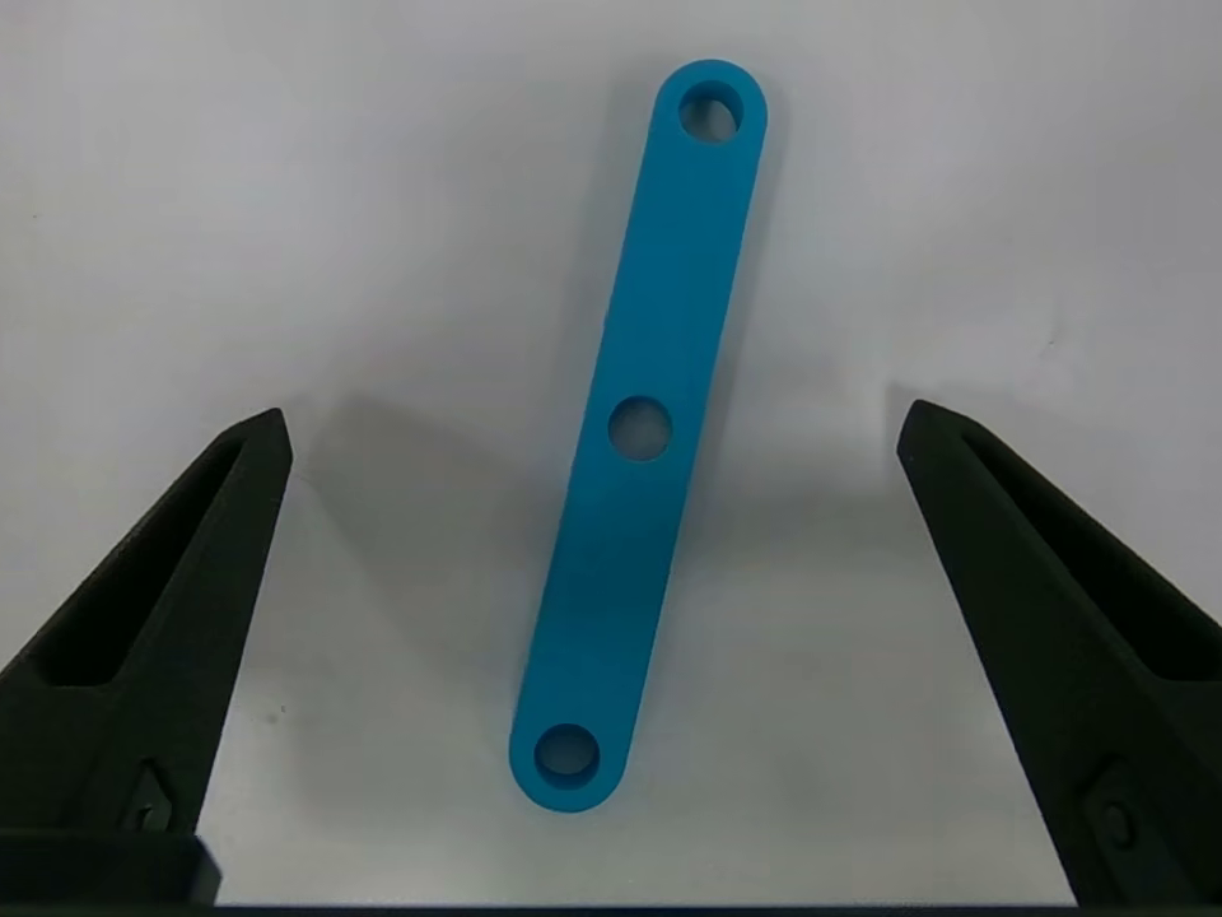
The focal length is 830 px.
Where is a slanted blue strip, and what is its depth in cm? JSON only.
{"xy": [698, 173], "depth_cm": 12.9}
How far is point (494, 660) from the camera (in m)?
0.132
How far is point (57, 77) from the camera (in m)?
0.137
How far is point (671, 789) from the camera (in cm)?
13.1
